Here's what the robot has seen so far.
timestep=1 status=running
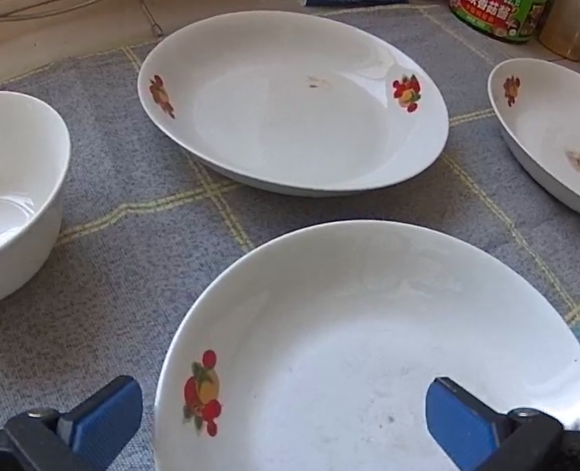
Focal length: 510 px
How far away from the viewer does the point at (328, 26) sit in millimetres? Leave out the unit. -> 343
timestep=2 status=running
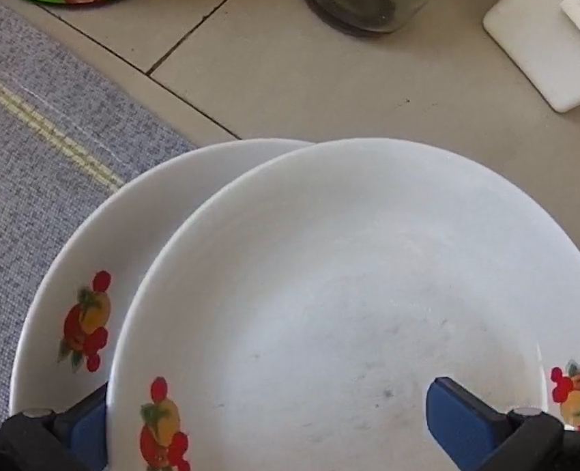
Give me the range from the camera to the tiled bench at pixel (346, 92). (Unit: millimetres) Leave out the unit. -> 240
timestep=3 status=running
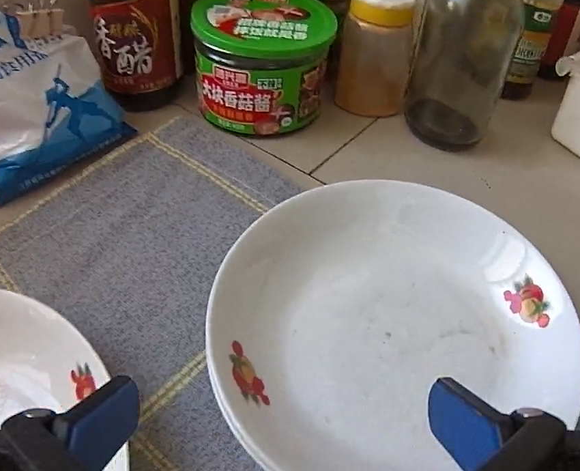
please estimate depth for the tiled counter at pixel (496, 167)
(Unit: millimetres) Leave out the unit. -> 366
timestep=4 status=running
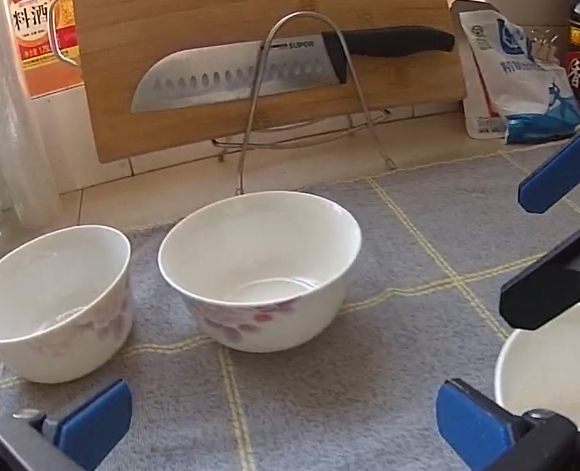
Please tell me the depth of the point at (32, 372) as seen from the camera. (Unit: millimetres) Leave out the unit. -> 244
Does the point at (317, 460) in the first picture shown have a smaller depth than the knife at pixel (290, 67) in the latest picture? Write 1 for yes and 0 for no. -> 1
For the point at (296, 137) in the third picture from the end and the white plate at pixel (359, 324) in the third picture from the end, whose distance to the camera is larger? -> point at (296, 137) in the third picture from the end
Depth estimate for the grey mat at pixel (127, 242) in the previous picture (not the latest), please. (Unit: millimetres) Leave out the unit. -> 294
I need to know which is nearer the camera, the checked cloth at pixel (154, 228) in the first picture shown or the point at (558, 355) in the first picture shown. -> point at (558, 355) in the first picture shown
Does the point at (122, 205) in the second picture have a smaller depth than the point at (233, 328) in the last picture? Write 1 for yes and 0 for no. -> 1
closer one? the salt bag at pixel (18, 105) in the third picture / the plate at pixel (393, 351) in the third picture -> plate
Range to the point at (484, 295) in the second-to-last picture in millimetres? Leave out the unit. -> 265
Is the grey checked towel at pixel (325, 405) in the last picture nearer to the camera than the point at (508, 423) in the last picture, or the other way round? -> point at (508, 423) in the last picture
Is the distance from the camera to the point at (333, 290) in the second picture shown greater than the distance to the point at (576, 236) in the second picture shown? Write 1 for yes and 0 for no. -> 0
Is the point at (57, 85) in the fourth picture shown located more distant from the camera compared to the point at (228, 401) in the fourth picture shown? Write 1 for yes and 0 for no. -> 1
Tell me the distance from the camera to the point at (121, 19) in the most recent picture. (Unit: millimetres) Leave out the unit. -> 392
